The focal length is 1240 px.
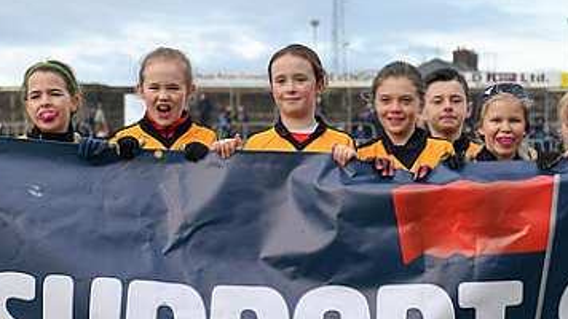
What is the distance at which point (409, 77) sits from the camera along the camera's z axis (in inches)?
227

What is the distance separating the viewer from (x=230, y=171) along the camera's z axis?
5005mm

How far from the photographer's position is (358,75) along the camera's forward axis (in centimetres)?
6220

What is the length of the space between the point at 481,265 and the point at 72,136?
2024mm

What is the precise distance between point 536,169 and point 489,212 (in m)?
0.26

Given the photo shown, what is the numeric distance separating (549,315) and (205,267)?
136 cm

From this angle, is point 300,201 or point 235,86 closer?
point 300,201

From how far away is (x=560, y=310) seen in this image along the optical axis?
471 centimetres

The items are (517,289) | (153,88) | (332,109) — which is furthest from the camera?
(332,109)

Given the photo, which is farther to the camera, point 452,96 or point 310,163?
point 452,96

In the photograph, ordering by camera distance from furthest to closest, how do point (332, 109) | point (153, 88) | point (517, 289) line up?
point (332, 109) > point (153, 88) > point (517, 289)

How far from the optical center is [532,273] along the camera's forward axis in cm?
472

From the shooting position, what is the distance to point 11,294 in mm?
4980

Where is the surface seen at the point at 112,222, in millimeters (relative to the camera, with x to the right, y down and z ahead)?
(-676, 251, 5013)

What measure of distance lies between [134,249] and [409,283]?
3.59ft

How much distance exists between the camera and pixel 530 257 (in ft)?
15.5

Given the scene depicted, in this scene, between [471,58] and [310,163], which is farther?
[471,58]

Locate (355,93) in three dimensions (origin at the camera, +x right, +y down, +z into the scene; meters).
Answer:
(3.19, -2.98, 55.93)

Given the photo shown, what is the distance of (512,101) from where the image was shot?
5.95 meters

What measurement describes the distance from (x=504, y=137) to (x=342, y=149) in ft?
4.03

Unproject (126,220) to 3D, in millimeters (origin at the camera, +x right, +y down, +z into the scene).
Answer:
(-620, 245, 5012)

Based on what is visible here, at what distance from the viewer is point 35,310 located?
16.3 ft

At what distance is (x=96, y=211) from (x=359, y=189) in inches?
41.4
